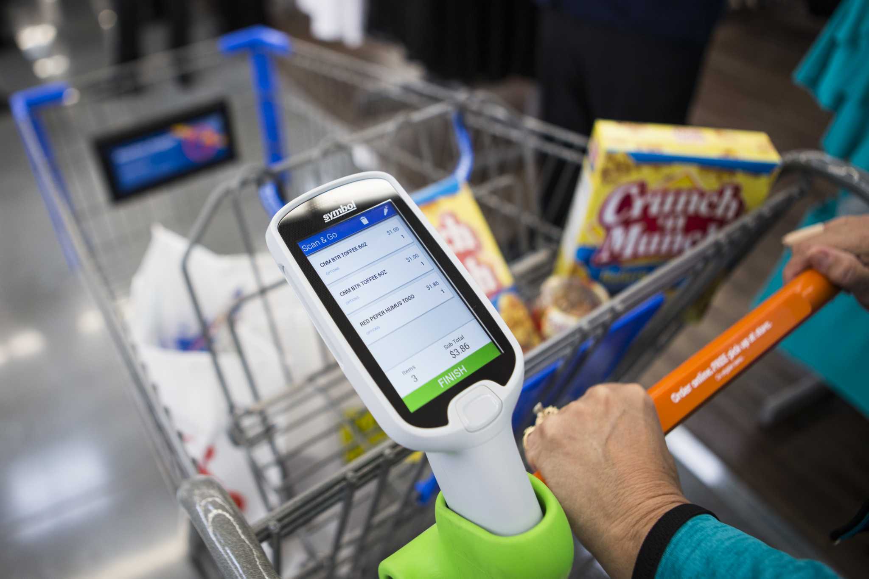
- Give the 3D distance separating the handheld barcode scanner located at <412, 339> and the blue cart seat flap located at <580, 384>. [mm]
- Approximately 229 mm
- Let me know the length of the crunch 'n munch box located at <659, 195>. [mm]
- Approximately 183 mm
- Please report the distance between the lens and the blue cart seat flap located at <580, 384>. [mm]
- Approximately 567 mm
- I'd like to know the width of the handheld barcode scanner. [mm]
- Approximately 74 mm
